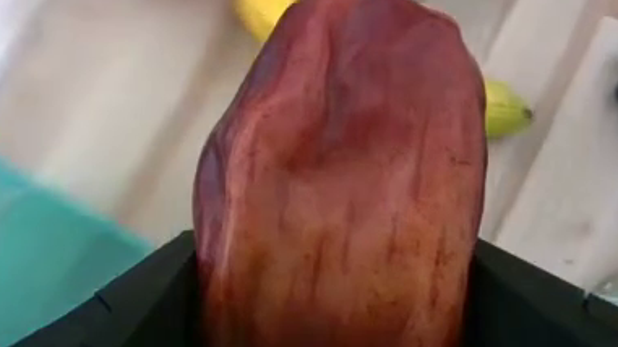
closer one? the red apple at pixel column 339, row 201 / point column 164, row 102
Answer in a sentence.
The red apple at pixel column 339, row 201 is the nearer one.
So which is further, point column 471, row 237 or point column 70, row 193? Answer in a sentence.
Point column 70, row 193, it's more distant.
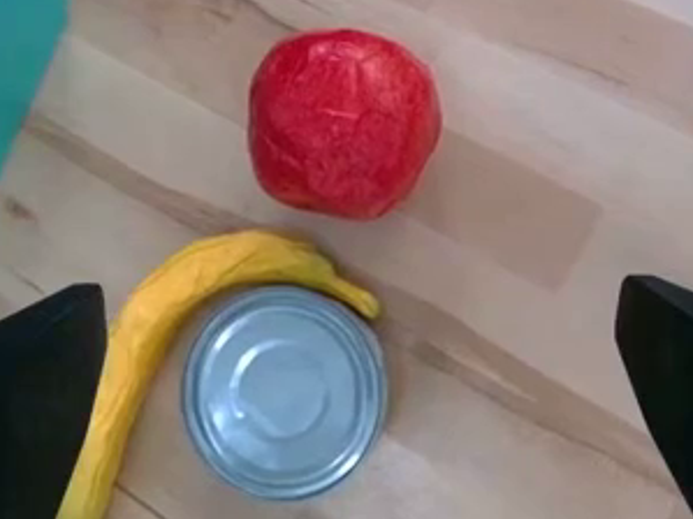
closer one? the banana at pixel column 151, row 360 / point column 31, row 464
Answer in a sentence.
Point column 31, row 464 is the nearer one.
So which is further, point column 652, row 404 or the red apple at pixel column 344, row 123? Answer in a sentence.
The red apple at pixel column 344, row 123, it's more distant.
